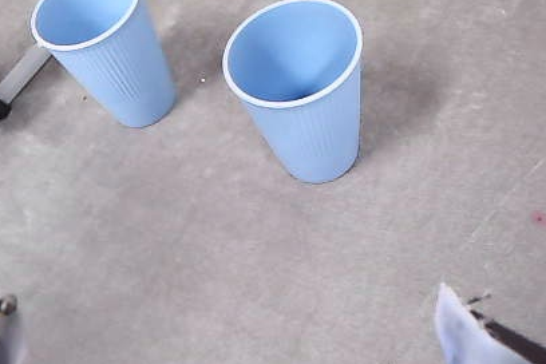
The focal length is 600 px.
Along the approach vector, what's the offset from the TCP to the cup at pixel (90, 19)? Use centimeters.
Estimated 36.7 cm.
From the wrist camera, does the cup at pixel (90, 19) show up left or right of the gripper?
Hmm, left.
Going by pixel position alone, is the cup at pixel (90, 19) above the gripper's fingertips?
Yes.
